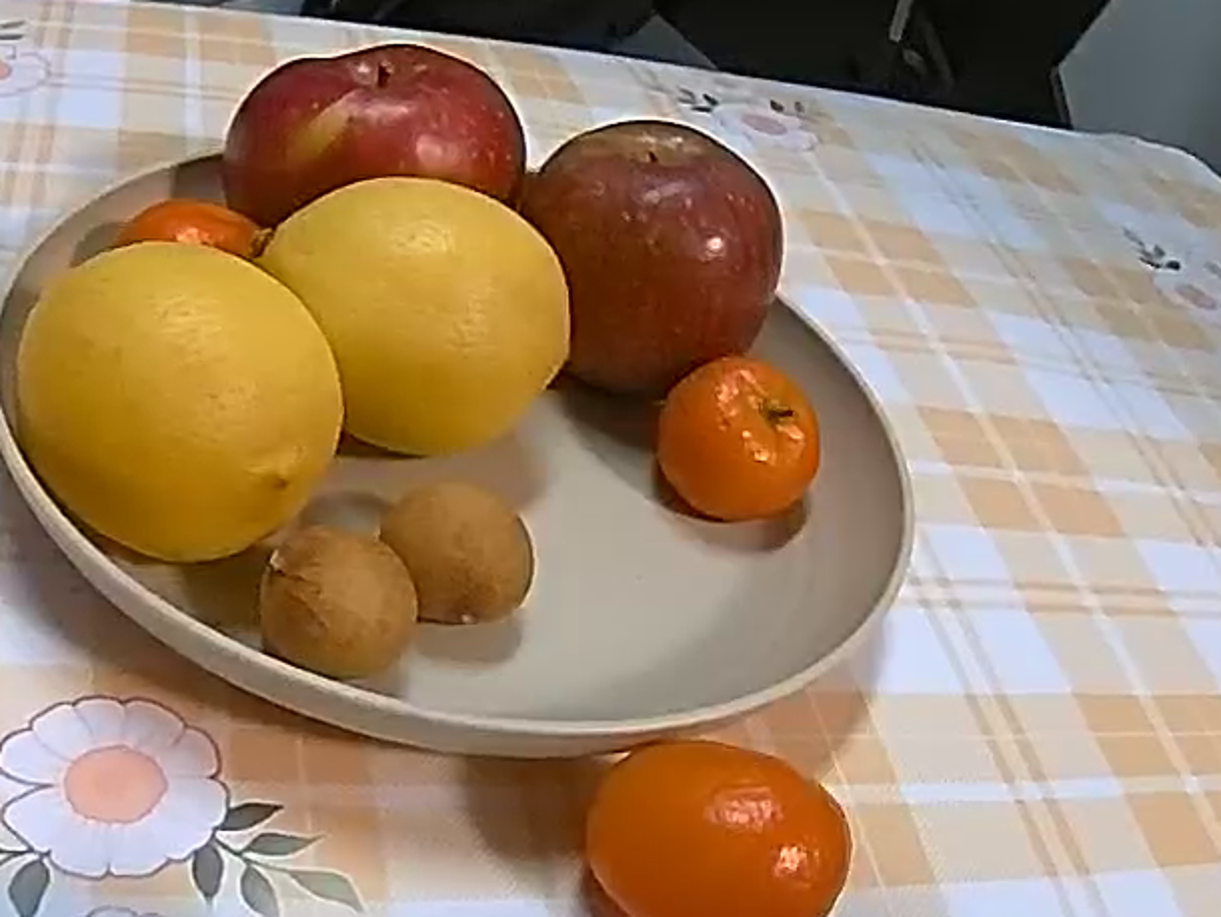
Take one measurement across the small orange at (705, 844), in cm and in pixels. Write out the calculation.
Actual size ≈ 4.3 cm
Edges: (593, 805), (840, 892)
Size in the image = √((840 - 593)² + (892 - 805)²) = 262 px
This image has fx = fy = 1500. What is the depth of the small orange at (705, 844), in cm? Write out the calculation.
Depth = focal length × actual size / size in the image = 1500 × 4.3 / 262 = 24.6 cm
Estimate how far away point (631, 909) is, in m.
0.238
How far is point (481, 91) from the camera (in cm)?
32.9
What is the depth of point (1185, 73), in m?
1.266
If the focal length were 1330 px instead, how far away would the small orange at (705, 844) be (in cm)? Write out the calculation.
Depth = focal length × actual size / size in the image = 1330 × 4.3 / 262 = 21.8 cm
